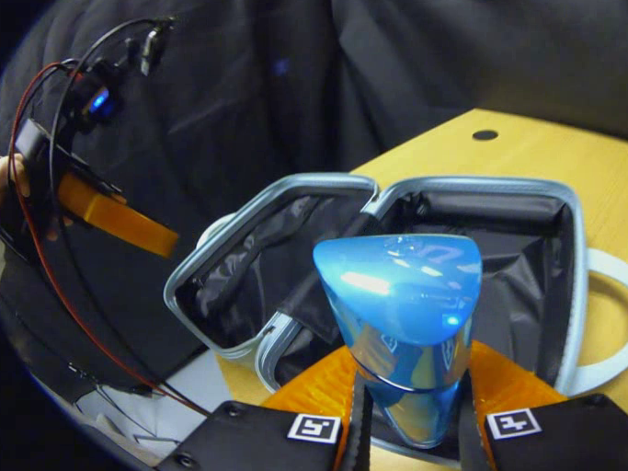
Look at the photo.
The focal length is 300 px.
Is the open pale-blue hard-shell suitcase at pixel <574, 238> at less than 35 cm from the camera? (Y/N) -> Y
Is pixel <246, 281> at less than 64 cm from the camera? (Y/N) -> Y
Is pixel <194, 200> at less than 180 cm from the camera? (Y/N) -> Y
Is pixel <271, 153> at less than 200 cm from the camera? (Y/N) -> Y
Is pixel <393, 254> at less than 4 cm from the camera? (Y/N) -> N
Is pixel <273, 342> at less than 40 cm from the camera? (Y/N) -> Y
